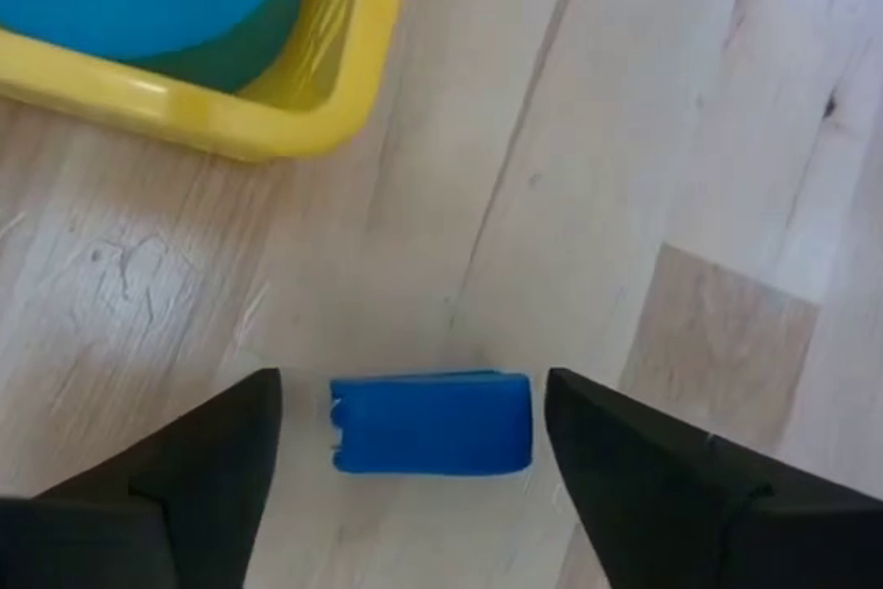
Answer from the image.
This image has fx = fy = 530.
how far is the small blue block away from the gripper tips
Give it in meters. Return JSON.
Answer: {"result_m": 0.013}
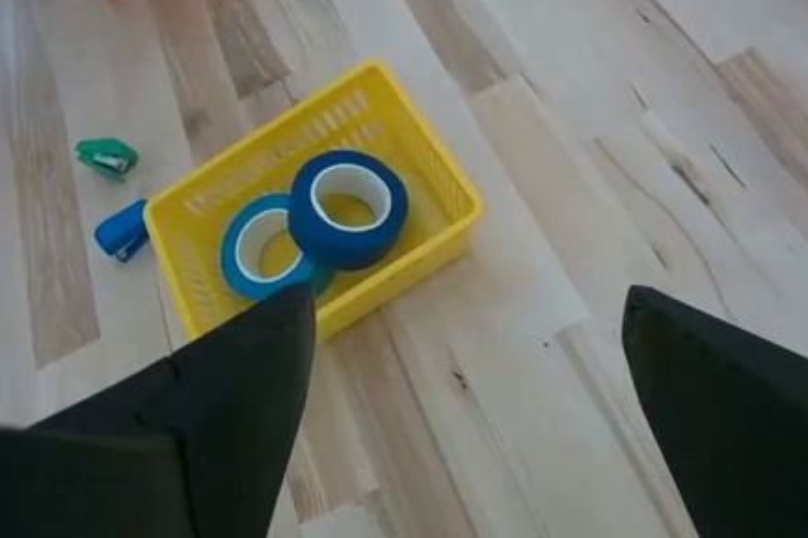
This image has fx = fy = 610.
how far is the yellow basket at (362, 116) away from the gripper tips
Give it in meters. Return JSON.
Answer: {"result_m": 0.249}
